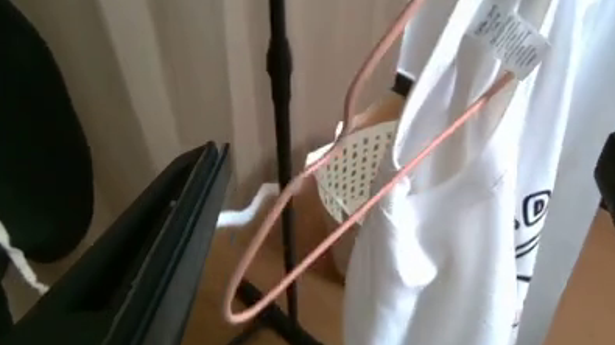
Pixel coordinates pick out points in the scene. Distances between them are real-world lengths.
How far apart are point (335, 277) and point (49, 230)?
93.1 cm

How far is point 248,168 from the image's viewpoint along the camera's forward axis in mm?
1425

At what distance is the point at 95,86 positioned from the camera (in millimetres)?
950

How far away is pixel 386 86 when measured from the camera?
175.7 cm

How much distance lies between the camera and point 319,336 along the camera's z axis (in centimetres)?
126.9

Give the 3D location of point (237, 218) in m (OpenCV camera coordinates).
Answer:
(-0.197, 0.134, 1.499)

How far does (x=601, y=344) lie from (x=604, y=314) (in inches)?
3.73

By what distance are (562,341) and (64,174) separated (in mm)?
1213

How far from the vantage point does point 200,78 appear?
1.111 metres

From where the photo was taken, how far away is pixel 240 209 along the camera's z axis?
4.941 ft

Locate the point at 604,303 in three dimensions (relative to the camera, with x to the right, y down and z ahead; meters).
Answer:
(0.828, 0.368, 1.287)

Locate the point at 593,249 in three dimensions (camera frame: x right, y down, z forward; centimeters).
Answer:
(87.0, 23.5, 141.3)

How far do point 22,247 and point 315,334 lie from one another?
881 mm

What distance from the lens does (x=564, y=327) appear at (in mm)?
1249

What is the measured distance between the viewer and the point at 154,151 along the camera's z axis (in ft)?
3.748

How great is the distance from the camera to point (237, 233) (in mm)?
1493
